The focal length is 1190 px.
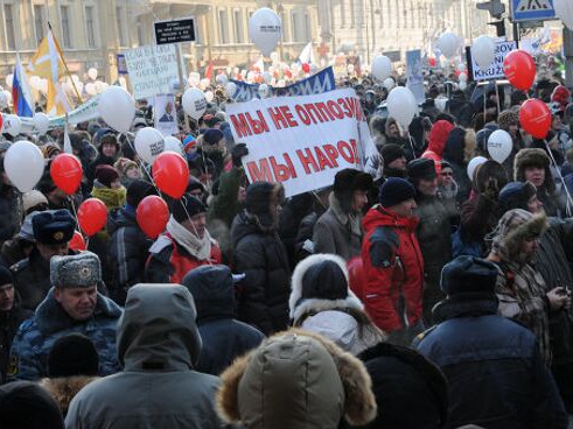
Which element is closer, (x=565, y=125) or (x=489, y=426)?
(x=489, y=426)

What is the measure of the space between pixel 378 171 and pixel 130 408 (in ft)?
18.7

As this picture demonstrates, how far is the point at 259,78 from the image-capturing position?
33.5m

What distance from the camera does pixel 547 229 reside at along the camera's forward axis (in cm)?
622

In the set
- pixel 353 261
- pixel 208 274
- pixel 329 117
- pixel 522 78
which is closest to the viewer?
pixel 208 274

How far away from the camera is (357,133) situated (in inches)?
375

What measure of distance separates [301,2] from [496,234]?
225ft

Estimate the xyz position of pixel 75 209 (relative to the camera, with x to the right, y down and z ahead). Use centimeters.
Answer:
(-174, -4, 984)

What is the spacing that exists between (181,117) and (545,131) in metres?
13.1

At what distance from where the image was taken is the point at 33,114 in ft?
61.2

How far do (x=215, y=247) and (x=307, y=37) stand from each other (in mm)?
67503

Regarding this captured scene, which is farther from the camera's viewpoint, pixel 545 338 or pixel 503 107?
pixel 503 107

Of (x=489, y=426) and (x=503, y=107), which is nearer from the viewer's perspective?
(x=489, y=426)

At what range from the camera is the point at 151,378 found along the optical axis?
3854 mm

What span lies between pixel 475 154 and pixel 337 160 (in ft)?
5.79

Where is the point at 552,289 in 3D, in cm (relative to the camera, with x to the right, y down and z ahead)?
(130, 37, 582)

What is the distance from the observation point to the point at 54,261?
5269 millimetres

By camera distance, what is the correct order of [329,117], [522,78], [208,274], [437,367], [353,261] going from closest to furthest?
[437,367], [208,274], [353,261], [329,117], [522,78]

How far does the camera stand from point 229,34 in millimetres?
64160

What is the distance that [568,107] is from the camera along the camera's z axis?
14871 millimetres

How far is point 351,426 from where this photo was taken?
3434 millimetres

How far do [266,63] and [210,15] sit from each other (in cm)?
1005

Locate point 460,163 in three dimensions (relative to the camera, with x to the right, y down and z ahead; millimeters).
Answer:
(1448, -423, 9900)
